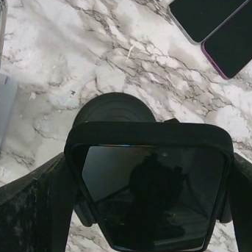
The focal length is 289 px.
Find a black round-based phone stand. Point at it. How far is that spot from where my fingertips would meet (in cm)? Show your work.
Where the fingertips would meet: at (150, 159), depth: about 14.9 cm
Black round-based phone stand: at (111, 109), depth: about 36.1 cm
Ahead = object depth - fingertip depth = 36.1 - 14.9 = 21.2 cm
Right of the fingertips: about -5.7 cm
Down from the fingertips: about -3.5 cm
Straight-line distance = sqrt(ahead^2 + right^2 + down^2) = sqrt(21.2^2 + (-5.7)^2 + (-3.5)^2) = 22.2 cm
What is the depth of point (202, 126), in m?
0.123
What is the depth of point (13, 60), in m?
0.338
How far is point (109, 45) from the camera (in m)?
0.377
